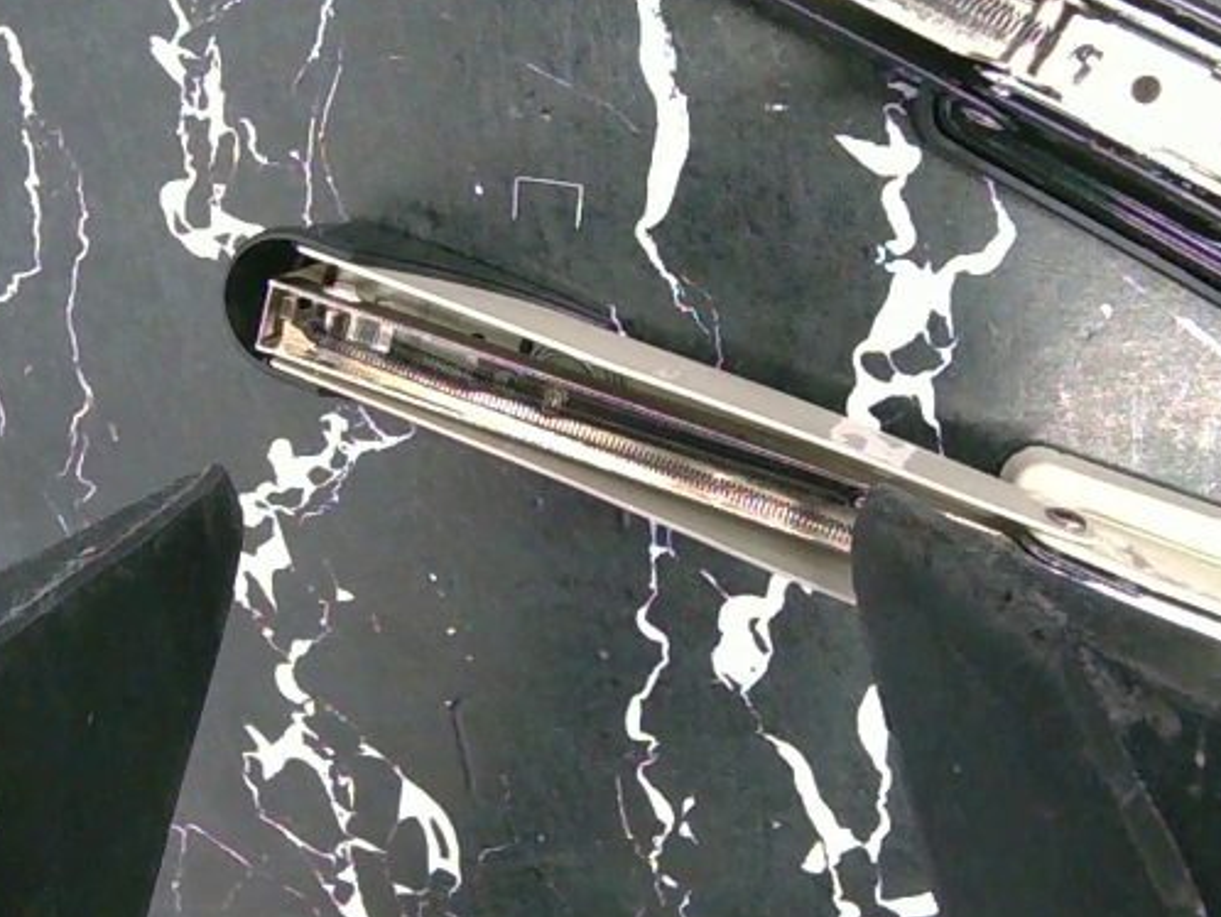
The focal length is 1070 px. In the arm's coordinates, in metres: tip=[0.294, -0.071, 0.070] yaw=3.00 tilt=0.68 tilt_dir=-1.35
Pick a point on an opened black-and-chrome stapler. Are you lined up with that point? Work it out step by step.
Opened black-and-chrome stapler: pixel (1165, 96)
Spot straight below the gripper: (583, 439)
Error right in the picture ≈ 0.079 m
Error up in the picture ≈ 0.055 m
Picture right, in the arm's axes = (cos(yaw), sin(yaw)) = (cos(3.00), sin(3.00)) = (-0.990, 0.141)
Picture up, in the arm's axes = (-sin(yaw), cos(yaw)) = (-0.141, -0.990)
Move = error right × picture right + error up × picture up = 0.079 × (-0.990, 0.141) + 0.055 × (-0.141, -0.990) = (-0.086, -0.043) m
Goal = tip + move = (0.294, -0.071) + (-0.086, -0.043) = (0.208, -0.114) m
Distance to move = √((-0.086)² + (-0.043)²) = 0.096 m
Lined up (within 0.02 m)? 0.096 ≥ 0.02, so no
